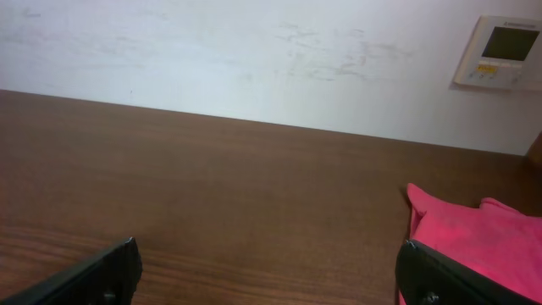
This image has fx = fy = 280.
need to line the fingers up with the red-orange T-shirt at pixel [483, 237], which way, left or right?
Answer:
right
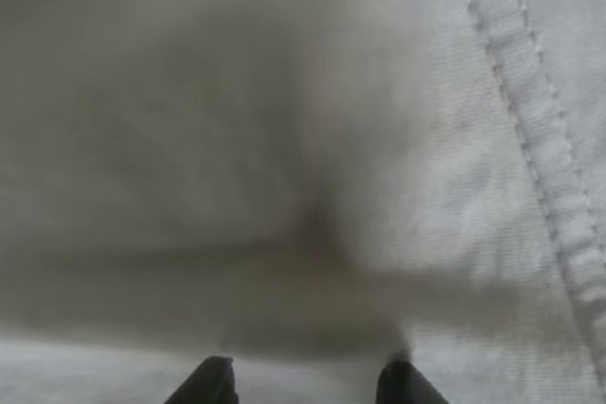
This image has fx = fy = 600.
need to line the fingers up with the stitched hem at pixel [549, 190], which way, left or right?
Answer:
right
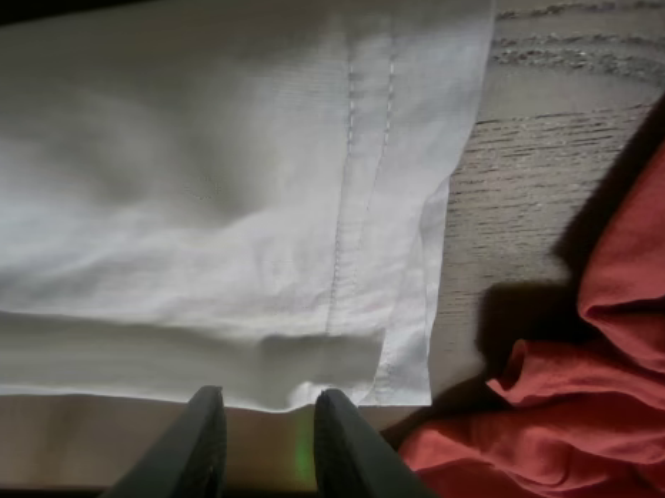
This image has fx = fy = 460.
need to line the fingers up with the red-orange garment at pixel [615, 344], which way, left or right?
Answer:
right
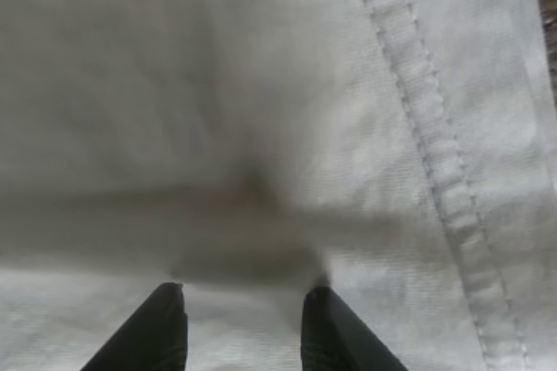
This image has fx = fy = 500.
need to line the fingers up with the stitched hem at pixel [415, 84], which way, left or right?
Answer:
right
